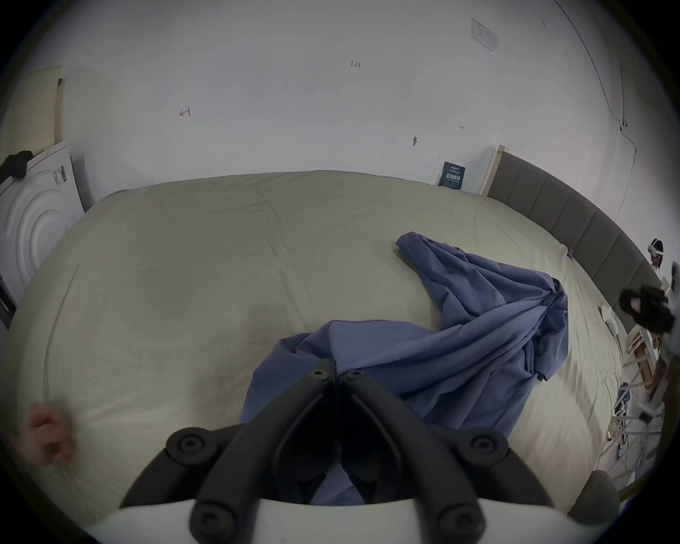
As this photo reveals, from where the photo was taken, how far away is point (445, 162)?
0.902 metres

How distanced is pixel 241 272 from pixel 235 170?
0.643 meters

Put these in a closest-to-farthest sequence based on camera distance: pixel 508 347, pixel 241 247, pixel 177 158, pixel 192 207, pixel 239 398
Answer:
pixel 239 398
pixel 508 347
pixel 241 247
pixel 192 207
pixel 177 158

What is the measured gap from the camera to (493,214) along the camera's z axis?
68.4 centimetres

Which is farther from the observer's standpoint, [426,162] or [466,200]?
[426,162]

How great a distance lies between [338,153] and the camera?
0.760 m

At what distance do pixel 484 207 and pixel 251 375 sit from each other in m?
0.976

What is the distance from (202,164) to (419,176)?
3.263ft

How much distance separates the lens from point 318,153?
741 millimetres

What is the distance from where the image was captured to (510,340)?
18.2 centimetres

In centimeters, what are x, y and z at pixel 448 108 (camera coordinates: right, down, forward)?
(52.8, -78.9, 69.8)

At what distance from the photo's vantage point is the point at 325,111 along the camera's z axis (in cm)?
63.5

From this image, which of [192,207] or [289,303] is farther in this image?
[192,207]

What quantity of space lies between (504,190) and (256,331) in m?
1.313

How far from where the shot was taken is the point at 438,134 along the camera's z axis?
789mm

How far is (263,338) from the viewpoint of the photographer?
20.0 cm

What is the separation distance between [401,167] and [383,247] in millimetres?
714

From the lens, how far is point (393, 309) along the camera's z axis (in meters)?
0.256

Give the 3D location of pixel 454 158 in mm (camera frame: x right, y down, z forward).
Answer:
(621, -610, 895)

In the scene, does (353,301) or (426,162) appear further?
(426,162)

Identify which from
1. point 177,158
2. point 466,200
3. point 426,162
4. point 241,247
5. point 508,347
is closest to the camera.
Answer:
point 508,347

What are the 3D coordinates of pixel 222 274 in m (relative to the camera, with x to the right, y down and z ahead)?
(-0.162, 0.004, 0.255)

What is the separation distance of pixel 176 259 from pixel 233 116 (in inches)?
25.07
